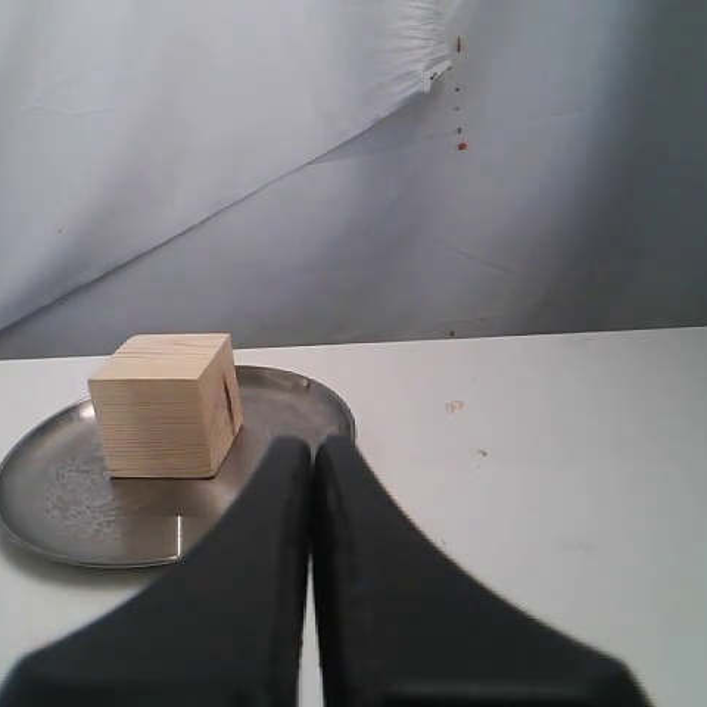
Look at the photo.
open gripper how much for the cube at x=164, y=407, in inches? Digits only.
4.4
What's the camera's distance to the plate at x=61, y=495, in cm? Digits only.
50.7
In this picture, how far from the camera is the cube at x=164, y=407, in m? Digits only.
0.491
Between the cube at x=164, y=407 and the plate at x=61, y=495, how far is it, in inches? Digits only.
3.9
